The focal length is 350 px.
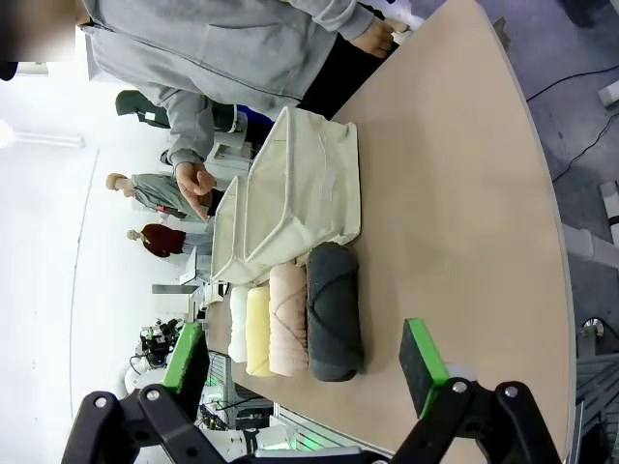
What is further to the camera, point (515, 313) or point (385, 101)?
point (385, 101)

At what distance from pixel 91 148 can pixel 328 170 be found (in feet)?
18.92

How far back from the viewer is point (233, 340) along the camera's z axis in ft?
3.15

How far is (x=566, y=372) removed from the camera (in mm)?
225

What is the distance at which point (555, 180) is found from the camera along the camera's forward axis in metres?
1.01

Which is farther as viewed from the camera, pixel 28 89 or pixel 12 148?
pixel 12 148

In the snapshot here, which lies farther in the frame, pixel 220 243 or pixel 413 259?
pixel 220 243

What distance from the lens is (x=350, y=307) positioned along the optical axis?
0.51 metres

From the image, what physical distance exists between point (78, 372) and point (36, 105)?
381.8cm

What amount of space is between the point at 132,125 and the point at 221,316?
372.1 centimetres

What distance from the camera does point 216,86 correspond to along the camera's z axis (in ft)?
2.36

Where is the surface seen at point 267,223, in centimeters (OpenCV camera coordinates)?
(-9.5, -3.4, 77.7)

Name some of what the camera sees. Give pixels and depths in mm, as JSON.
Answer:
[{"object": "dark grey towel", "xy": [335, 310], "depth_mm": 497}]

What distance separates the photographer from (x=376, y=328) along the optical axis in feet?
1.60

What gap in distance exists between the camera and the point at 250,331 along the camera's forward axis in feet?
2.61

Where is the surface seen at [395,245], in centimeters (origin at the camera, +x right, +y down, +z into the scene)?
(11.6, 0.8, 47.4)

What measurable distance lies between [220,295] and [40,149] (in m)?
4.47

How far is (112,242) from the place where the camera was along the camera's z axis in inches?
184.37
